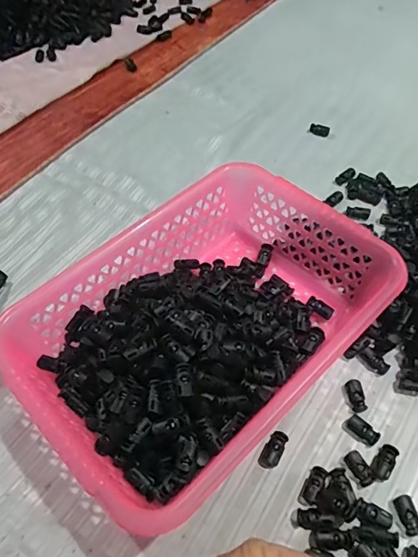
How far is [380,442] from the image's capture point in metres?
0.354

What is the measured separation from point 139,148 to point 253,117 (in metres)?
0.172

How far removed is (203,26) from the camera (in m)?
0.840

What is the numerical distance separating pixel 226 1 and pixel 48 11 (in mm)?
344

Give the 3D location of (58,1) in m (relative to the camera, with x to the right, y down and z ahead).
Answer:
(-0.281, -0.517, 0.839)

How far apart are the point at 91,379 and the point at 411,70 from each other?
27.40 inches

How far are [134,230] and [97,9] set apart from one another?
0.665 m

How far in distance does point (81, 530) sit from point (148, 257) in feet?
0.776

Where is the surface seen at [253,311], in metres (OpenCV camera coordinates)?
(0.040, 0.030, 0.391)

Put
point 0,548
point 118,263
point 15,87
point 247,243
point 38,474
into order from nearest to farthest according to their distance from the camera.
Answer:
point 0,548, point 38,474, point 118,263, point 247,243, point 15,87

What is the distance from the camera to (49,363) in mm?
375

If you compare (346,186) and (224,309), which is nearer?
(224,309)

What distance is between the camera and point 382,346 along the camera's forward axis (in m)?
0.398

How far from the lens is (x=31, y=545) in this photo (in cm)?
32.5

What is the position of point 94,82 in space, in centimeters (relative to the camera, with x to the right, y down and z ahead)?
(-19.0, -32.4, 74.0)

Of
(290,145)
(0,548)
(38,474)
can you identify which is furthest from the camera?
(290,145)

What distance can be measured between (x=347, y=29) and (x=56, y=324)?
75.5cm

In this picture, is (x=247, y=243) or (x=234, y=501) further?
(x=247, y=243)

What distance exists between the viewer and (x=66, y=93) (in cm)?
72.2

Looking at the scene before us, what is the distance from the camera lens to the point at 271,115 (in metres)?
0.643

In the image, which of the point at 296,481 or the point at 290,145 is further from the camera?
the point at 290,145

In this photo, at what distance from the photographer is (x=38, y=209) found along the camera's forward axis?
1.772ft

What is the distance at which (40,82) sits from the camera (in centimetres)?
74.3
